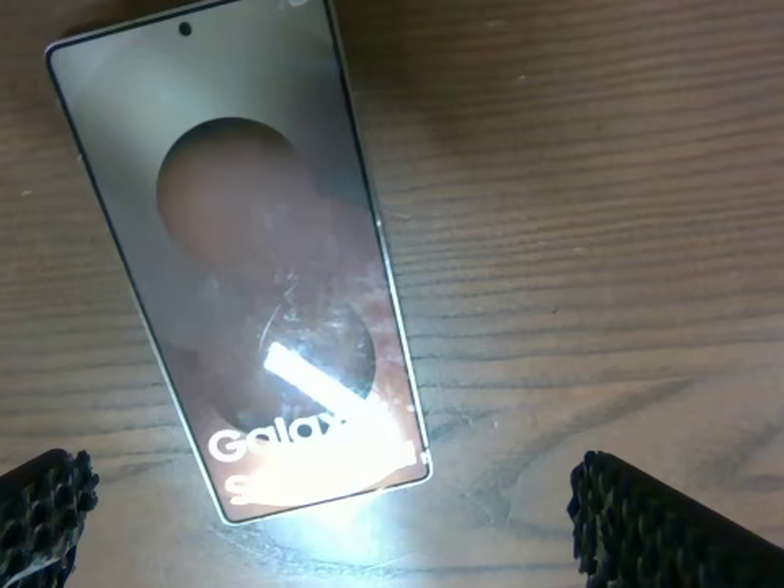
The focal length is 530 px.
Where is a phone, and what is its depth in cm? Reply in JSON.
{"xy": [203, 90], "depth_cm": 14.0}
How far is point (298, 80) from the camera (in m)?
0.14
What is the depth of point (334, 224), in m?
0.15
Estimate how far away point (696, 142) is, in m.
0.16
